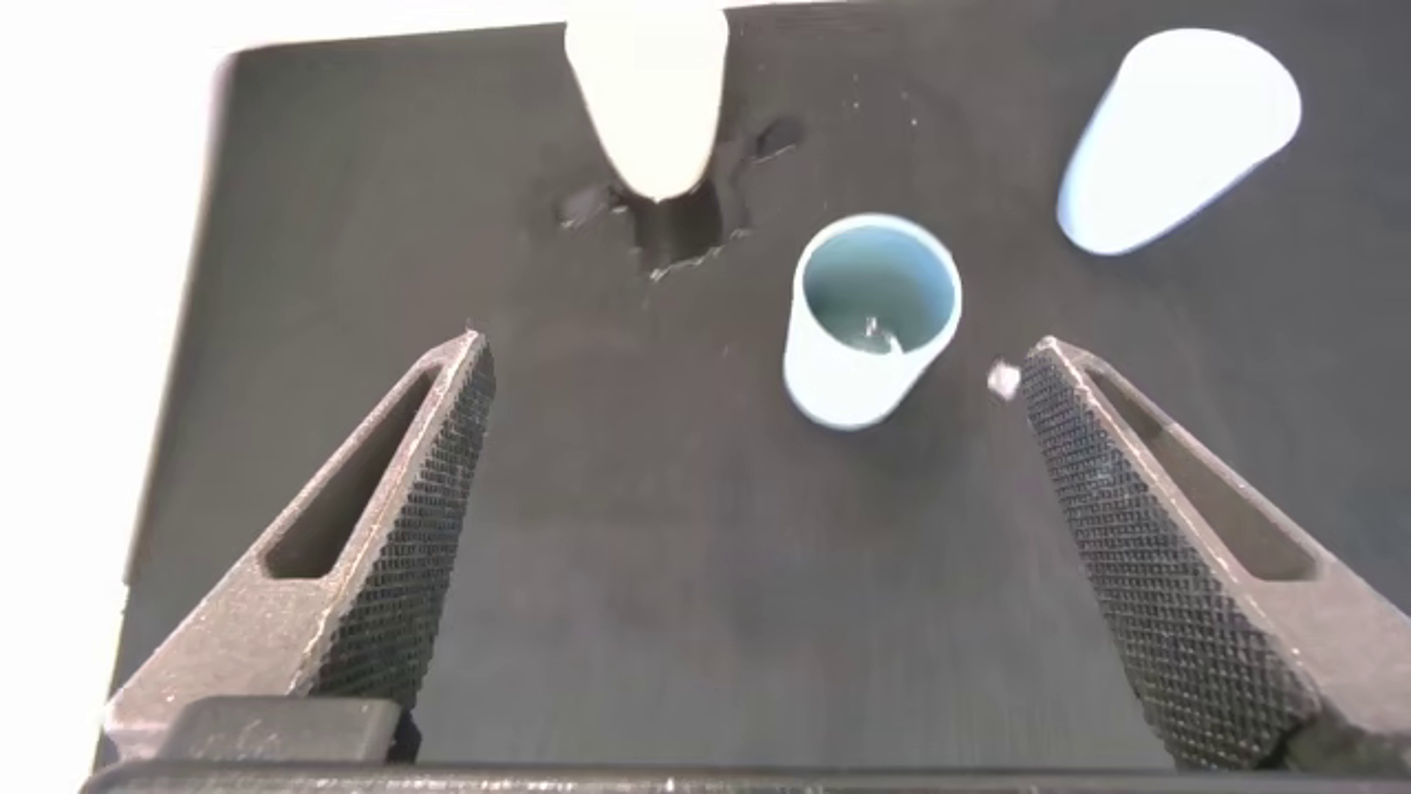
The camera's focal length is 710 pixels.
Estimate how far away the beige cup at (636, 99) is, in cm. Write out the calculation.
Physical size ≈ 7.5 cm
Endpoints: (582, 97), (718, 104)
Apparent size = √((718 - 582)² + (104 - 97)²) = 136 px
Distance from the camera = focal length × physical size / apparent size = 710 × 7.5 / 136 = 39.2 cm
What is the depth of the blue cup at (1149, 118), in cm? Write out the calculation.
Physical size ≈ 7.7 cm
Endpoints: (1115, 74), (1213, 199)
Apparent size = √((1213 - 1115)² + (199 - 74)²) = 159 px
Distance from the camera = focal length × physical size / apparent size = 710 × 7.7 / 159 = 34.4 cm
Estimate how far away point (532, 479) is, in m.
0.387
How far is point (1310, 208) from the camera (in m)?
0.416
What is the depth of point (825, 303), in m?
0.381
